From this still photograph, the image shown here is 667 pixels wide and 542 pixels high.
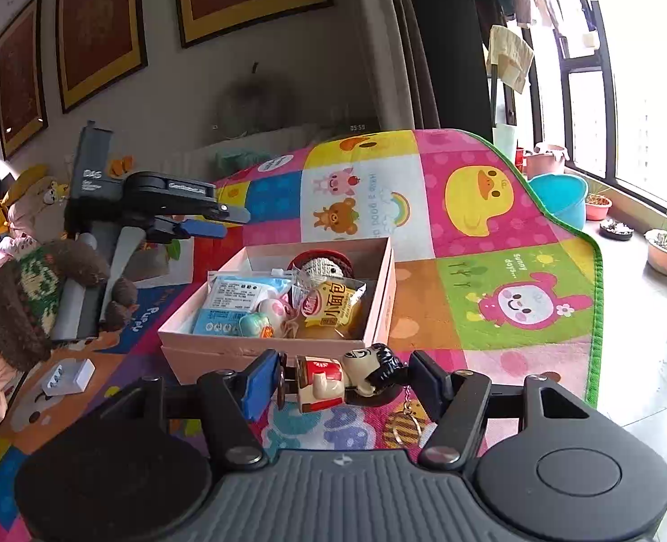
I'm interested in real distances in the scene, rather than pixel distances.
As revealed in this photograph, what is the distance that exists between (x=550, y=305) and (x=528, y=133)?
3.507 m

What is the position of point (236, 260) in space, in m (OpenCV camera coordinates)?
(-0.122, -0.014, 0.411)

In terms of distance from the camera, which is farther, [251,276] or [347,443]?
[251,276]

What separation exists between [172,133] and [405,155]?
124.5cm

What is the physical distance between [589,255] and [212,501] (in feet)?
1.638

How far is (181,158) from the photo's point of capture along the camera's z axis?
1.181 m

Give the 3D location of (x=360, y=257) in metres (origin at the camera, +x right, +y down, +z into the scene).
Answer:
(0.032, -0.016, 0.400)

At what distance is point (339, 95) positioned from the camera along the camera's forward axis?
119.6 centimetres

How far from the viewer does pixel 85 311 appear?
0.209 meters

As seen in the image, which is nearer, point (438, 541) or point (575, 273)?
point (438, 541)

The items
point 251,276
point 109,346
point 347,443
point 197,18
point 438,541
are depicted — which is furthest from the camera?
point 197,18

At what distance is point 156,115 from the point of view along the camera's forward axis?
1.287 m

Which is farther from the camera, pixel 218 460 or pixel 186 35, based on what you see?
pixel 186 35

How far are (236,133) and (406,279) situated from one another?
41.61 inches

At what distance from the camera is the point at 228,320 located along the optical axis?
0.298 meters

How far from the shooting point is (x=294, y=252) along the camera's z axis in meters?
0.421

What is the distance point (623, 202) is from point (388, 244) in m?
2.298

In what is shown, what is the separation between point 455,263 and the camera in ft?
1.431

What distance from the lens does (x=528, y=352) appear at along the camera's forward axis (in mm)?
272

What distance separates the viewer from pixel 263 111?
116.7 cm

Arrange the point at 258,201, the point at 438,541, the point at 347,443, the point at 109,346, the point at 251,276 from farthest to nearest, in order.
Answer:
the point at 258,201
the point at 109,346
the point at 251,276
the point at 347,443
the point at 438,541

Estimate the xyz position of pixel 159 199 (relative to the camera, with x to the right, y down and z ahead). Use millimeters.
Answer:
(-142, -59, 245)

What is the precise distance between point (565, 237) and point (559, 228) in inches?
0.93
